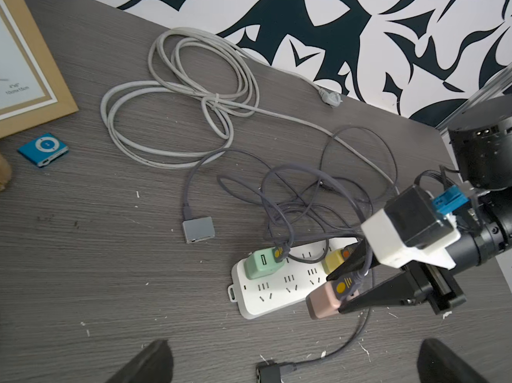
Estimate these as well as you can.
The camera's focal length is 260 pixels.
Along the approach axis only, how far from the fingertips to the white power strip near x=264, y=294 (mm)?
199 millimeters
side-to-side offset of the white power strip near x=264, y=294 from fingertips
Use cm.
Left: 3.5 centimeters
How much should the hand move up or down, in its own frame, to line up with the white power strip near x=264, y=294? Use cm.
Down: 16.3 centimeters
